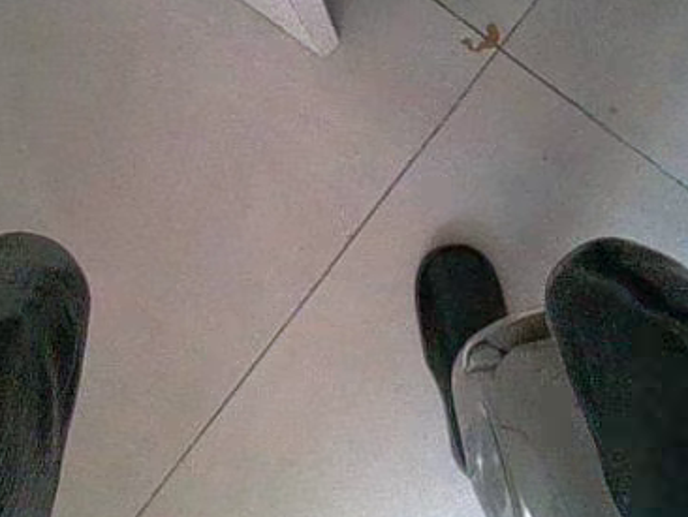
- point x=427, y=111 depth: 621 mm
- range point x=578, y=4 to point x=173, y=187: 355 mm
- camera depth of point x=626, y=508: 91 mm
- depth reading for point x=27, y=437: 75 mm
- measured depth of point x=173, y=187: 639 mm
